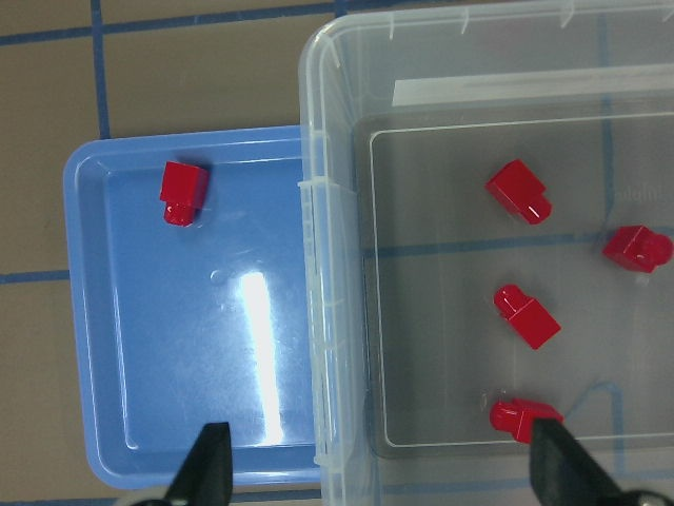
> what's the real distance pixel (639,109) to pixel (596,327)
Approximately 8.2 inches.
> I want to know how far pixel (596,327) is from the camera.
The depth is 18.2 inches.
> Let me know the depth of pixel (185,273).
That's 19.0 inches.
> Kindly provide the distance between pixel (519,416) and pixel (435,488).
I get 4.5 inches.
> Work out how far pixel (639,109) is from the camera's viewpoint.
17.8 inches or so.
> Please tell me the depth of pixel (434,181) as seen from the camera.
Somewhere near 18.3 inches.
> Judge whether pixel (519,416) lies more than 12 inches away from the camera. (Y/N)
Y
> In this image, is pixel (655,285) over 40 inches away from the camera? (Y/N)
N
